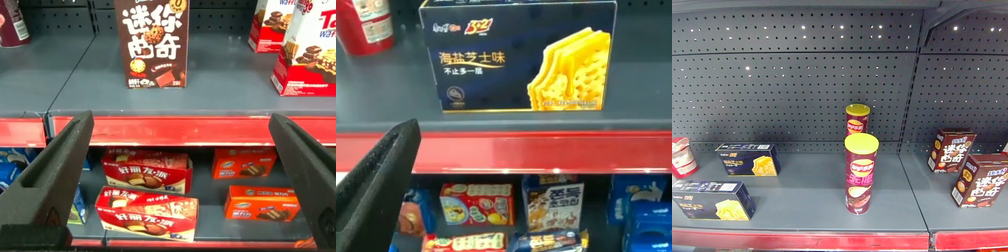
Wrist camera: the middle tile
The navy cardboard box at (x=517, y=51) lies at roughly 11.8 in from the camera.
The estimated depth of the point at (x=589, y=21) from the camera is 10.9 in.
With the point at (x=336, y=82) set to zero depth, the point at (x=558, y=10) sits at -5.3 in.
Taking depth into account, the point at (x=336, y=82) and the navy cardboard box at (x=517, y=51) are 9.4 in apart.
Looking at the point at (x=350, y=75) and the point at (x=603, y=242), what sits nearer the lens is the point at (x=350, y=75).
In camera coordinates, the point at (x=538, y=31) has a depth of 11.3 in.
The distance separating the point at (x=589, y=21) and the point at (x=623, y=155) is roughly 4.8 in.
